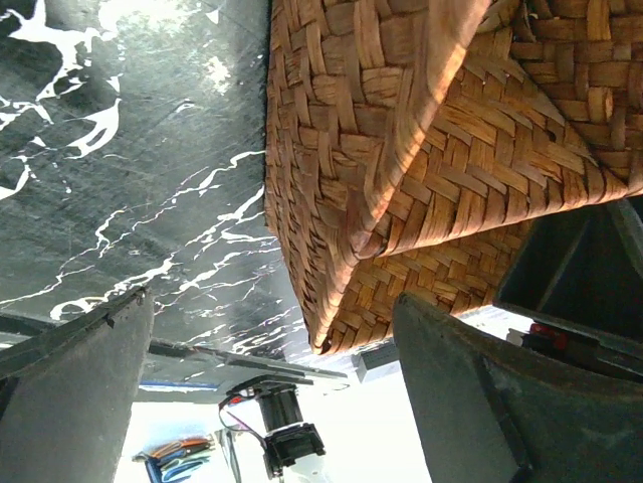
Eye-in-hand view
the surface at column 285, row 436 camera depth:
636 millimeters
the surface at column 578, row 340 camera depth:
189 millimeters
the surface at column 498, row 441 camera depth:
81 millimeters
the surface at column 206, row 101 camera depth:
154 millimeters
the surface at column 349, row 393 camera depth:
939 millimeters
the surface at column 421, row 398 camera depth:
121 millimeters
